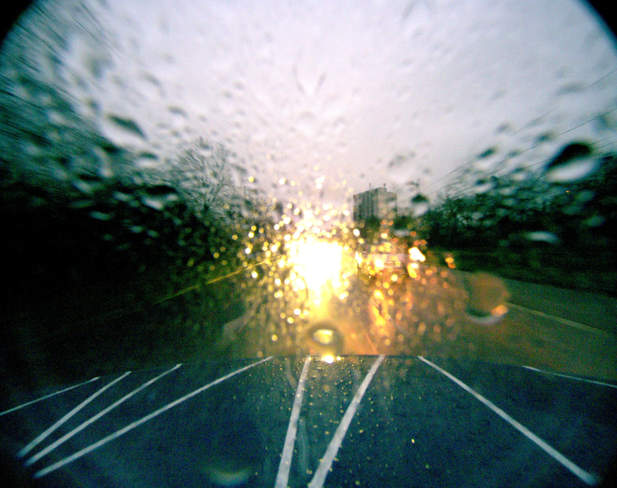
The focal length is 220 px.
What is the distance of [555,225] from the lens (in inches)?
1362

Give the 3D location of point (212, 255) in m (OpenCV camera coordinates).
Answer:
(-8.27, 0.78, 18.45)

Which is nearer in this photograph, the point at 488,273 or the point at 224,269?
the point at 488,273

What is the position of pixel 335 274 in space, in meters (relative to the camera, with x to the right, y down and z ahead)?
(1.35, 1.50, 11.45)

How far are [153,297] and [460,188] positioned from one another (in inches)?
561

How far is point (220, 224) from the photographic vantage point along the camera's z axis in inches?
1047

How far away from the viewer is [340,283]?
9014 mm

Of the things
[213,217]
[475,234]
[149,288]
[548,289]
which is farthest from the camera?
[475,234]

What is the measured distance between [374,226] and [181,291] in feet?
89.6

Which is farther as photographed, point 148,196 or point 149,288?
point 148,196

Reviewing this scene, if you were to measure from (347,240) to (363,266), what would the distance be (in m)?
42.4

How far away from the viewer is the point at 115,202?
1524cm

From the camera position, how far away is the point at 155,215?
14.7 m

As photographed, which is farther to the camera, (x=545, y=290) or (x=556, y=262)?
(x=556, y=262)

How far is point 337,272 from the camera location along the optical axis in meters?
12.3

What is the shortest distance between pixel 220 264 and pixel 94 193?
324 inches

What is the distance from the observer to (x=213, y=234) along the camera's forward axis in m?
22.2

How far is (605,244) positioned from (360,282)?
116 feet

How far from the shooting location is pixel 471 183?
11.4 meters

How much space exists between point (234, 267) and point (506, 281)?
14.5m

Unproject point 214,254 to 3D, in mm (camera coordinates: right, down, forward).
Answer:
(-7627, 668, 17263)

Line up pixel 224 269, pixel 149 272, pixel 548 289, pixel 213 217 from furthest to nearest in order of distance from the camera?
1. pixel 213 217
2. pixel 224 269
3. pixel 149 272
4. pixel 548 289

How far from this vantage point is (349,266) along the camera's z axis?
14943 mm
